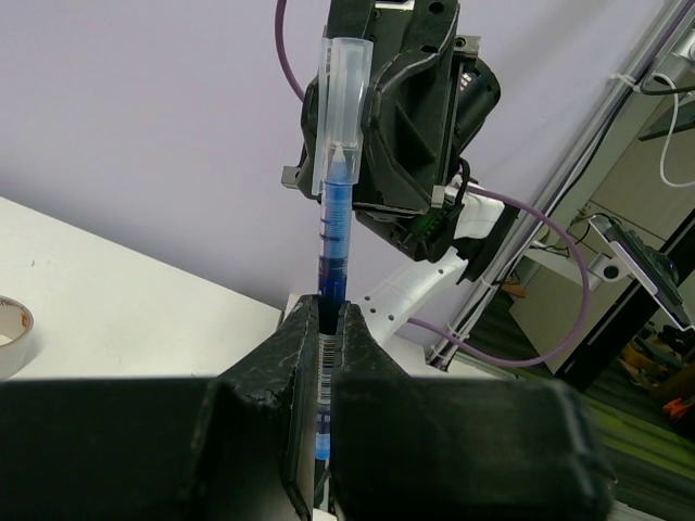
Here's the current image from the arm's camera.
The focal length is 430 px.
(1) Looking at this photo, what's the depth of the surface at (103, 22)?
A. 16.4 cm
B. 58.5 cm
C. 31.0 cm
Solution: B
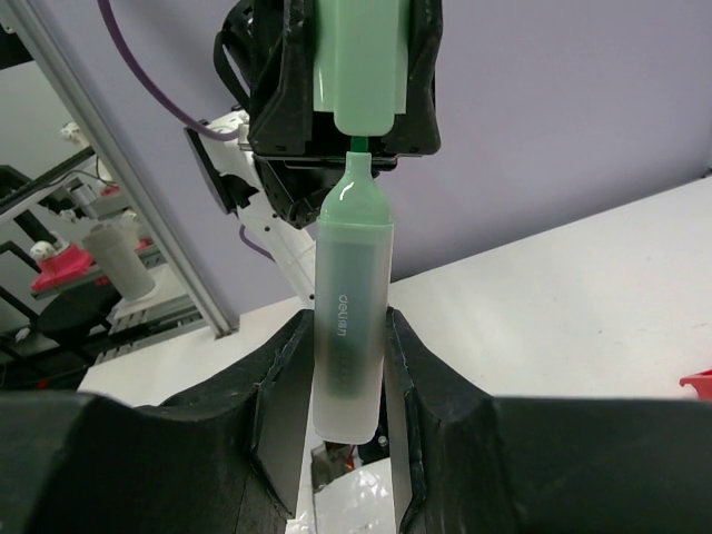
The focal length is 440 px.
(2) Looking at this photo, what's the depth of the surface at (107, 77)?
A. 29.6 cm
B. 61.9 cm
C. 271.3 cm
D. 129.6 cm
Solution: B
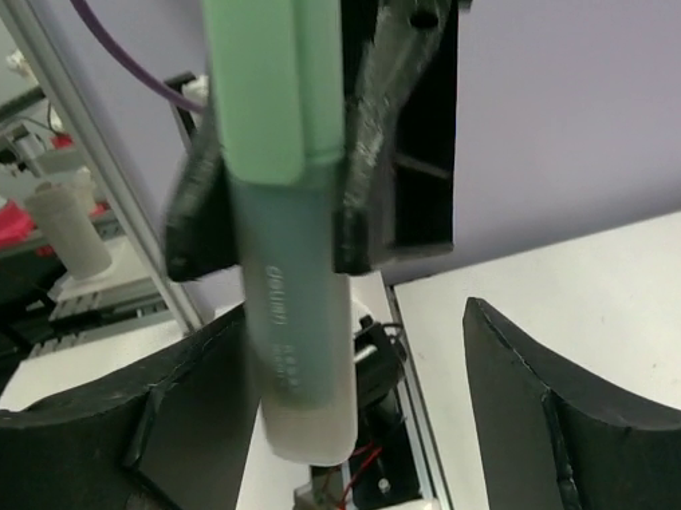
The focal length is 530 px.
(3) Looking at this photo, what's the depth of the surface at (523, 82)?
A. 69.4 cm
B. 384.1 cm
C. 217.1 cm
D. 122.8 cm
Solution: A
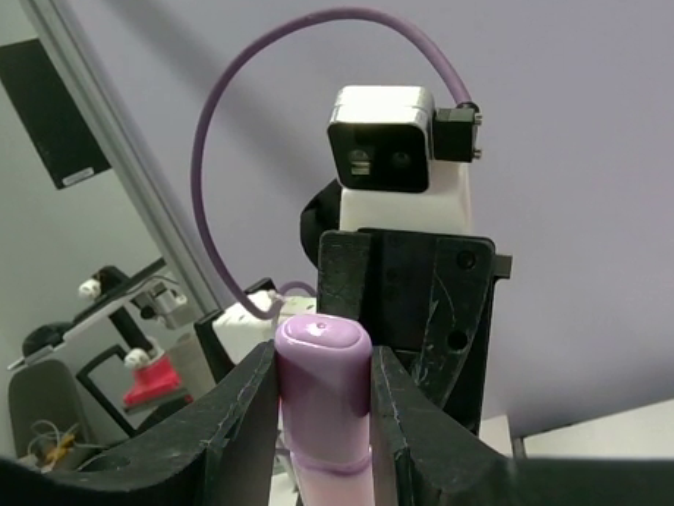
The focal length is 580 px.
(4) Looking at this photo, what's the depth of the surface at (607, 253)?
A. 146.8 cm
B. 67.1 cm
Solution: B
